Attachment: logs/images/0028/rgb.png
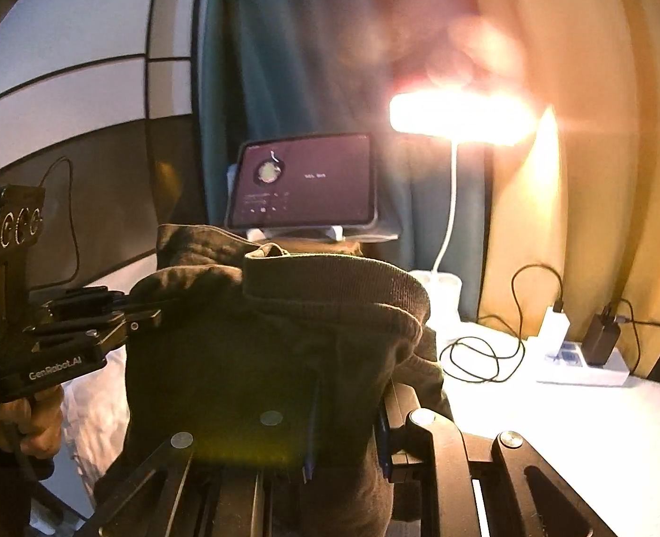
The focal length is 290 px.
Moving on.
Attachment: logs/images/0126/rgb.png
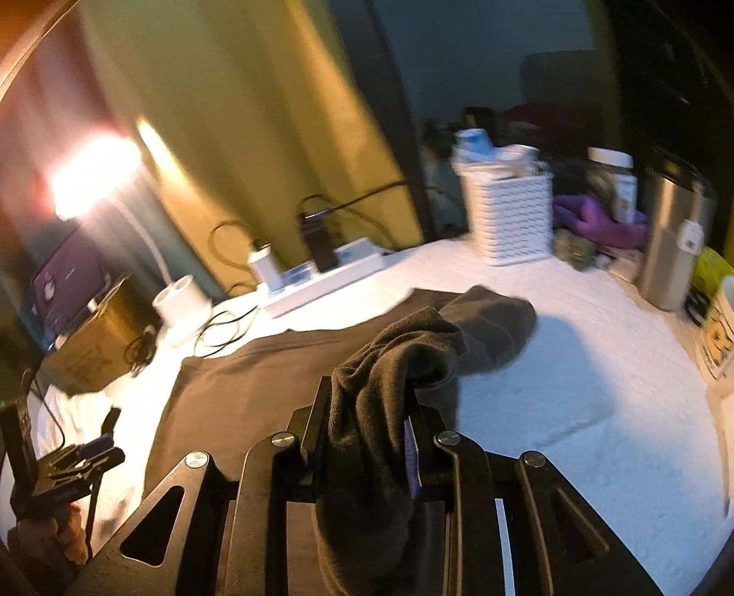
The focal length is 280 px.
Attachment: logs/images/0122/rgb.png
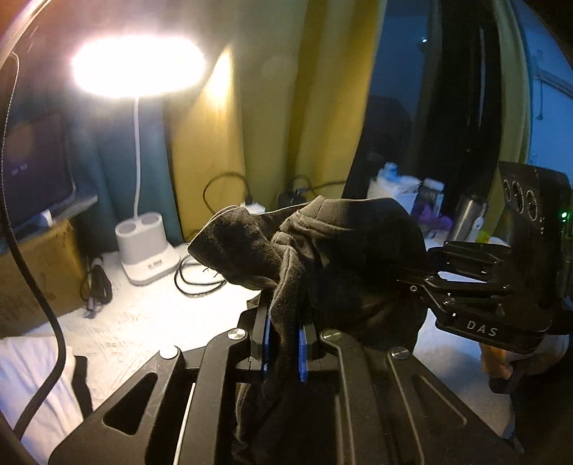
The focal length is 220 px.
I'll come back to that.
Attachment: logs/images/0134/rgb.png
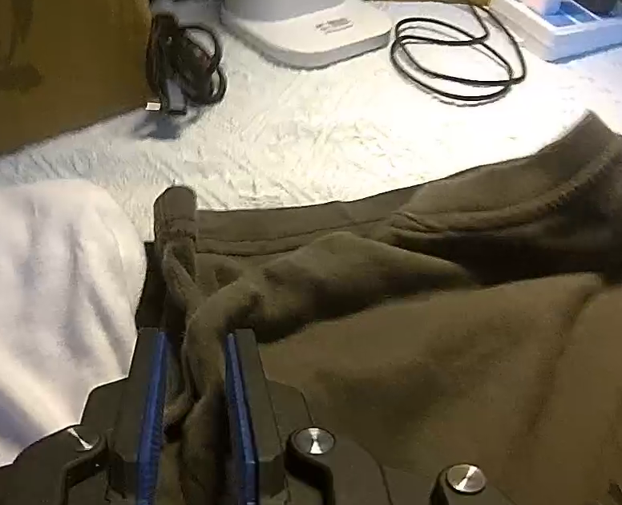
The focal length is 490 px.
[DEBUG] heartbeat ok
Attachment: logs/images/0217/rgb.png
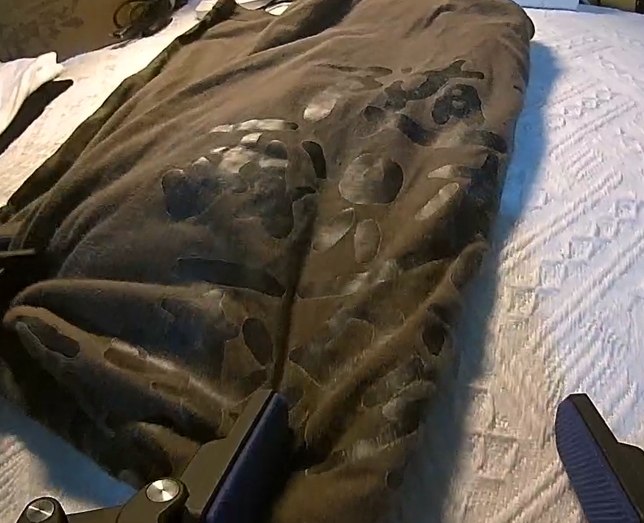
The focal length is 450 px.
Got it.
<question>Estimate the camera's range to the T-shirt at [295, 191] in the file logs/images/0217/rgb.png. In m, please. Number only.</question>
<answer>0.17</answer>
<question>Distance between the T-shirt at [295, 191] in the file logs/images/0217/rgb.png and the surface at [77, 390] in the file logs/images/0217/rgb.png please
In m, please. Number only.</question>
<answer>0.10</answer>
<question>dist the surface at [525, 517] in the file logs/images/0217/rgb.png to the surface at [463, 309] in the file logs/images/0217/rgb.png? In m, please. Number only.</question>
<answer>0.07</answer>
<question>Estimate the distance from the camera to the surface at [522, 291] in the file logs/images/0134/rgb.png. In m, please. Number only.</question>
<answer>0.18</answer>
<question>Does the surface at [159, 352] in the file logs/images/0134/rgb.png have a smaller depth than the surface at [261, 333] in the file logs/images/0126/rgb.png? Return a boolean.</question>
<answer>true</answer>
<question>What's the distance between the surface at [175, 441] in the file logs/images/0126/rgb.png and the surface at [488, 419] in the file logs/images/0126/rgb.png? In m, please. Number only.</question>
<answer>0.33</answer>
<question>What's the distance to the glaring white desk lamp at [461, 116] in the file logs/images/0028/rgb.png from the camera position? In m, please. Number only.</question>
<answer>0.27</answer>
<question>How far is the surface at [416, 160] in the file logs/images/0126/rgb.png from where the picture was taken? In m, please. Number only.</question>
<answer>0.34</answer>
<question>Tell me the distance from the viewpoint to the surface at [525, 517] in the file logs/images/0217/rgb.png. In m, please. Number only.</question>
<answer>0.09</answer>
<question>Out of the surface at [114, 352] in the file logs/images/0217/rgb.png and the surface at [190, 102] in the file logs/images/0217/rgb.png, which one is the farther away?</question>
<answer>surface at [190, 102] in the file logs/images/0217/rgb.png</answer>
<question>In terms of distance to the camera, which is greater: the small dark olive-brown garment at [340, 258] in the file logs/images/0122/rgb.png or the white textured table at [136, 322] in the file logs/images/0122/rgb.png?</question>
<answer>white textured table</answer>
